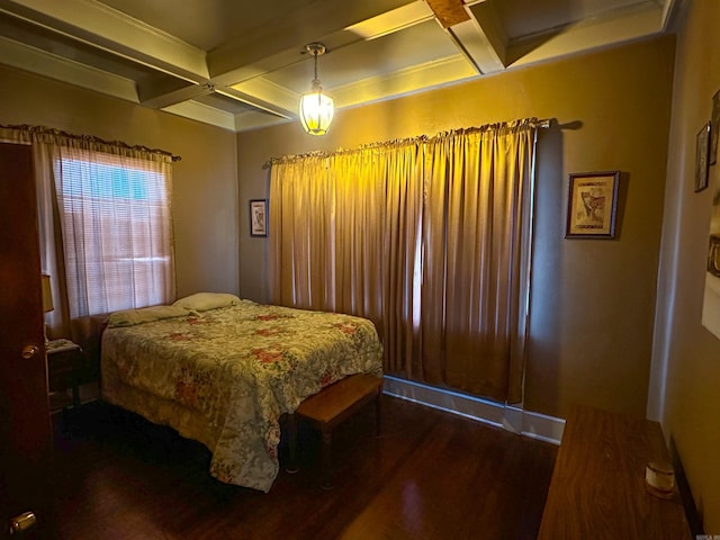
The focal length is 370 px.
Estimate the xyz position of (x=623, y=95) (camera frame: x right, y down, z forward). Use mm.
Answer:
(1630, -1081, 2273)

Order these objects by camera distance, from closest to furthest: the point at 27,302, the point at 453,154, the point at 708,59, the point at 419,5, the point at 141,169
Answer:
1. the point at 27,302
2. the point at 708,59
3. the point at 419,5
4. the point at 453,154
5. the point at 141,169

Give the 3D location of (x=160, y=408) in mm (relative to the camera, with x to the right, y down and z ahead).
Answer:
(-1305, 908, 2404)

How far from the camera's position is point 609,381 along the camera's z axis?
7.95 ft

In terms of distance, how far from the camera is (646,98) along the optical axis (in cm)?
221

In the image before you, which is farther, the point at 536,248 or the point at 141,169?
the point at 141,169

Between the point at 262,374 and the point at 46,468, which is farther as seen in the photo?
the point at 262,374

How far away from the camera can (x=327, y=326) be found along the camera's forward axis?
2861 mm

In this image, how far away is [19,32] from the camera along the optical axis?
243 cm

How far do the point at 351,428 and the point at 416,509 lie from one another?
2.99 ft

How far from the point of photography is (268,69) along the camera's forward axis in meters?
2.60

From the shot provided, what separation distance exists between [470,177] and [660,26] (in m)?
1.31

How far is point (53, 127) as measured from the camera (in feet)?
9.29

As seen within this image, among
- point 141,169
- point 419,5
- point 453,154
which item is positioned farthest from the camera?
point 141,169

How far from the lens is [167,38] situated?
2.53 metres

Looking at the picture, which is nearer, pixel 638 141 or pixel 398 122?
pixel 638 141

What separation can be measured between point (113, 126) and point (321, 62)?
6.20 ft

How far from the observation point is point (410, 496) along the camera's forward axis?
2.06m

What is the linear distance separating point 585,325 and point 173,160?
3822 mm

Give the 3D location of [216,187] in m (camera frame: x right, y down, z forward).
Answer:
(-1.59, -0.91, 4.07)

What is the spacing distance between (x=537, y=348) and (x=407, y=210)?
1.43 metres

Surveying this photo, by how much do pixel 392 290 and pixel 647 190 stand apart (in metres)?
1.86

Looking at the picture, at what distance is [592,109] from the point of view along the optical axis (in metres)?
2.37
